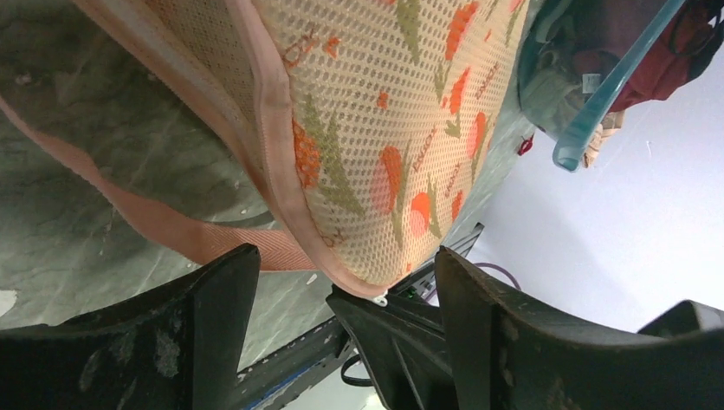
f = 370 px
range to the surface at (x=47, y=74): 0.09 m
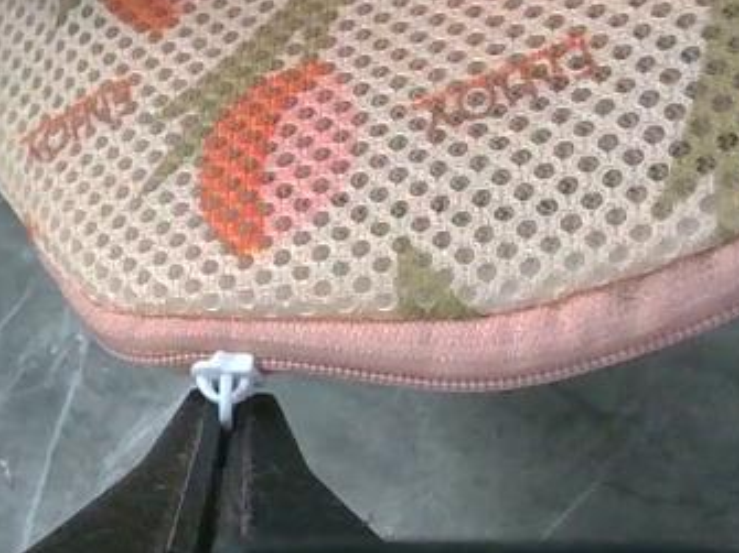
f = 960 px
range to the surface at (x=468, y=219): 0.12 m
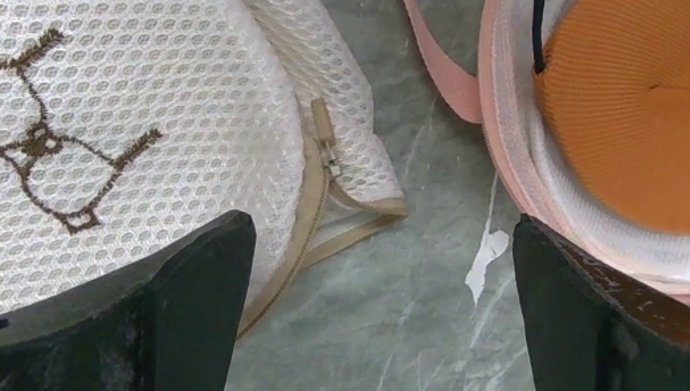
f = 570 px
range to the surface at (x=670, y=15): 0.20 m
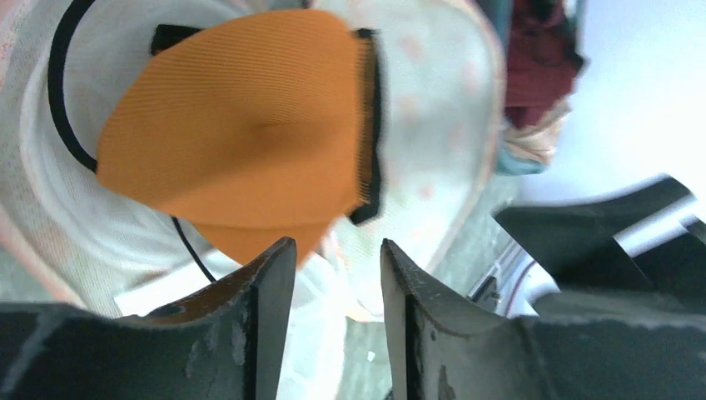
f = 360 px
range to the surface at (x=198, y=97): 0.16 m
